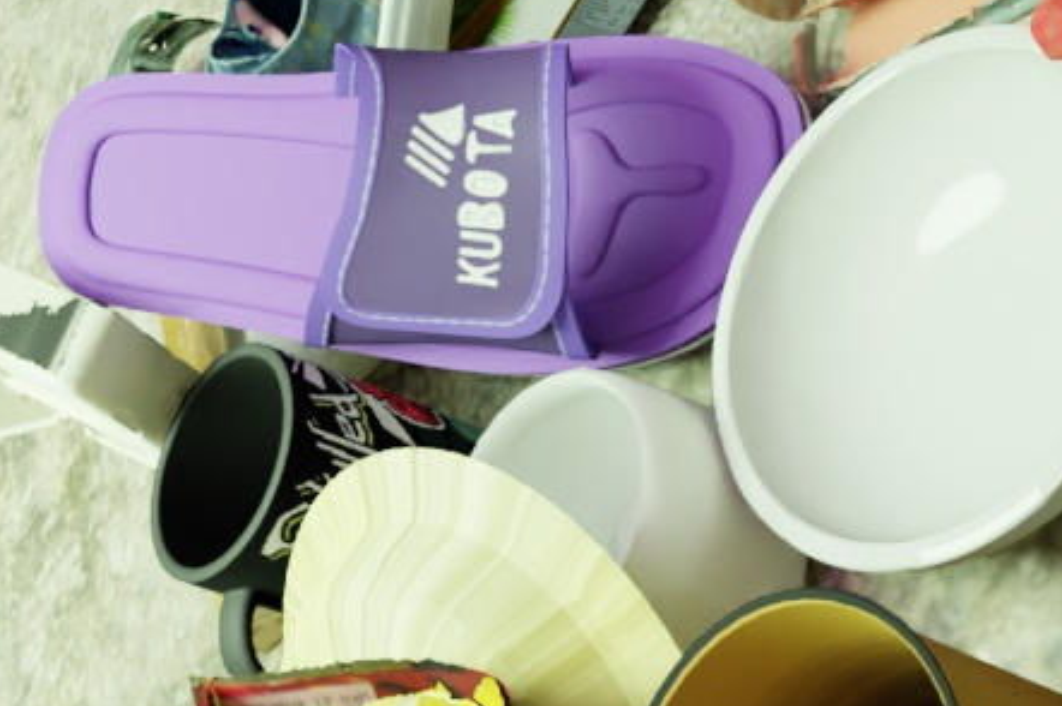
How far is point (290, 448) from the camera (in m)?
0.694
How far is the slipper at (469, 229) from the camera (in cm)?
69.5
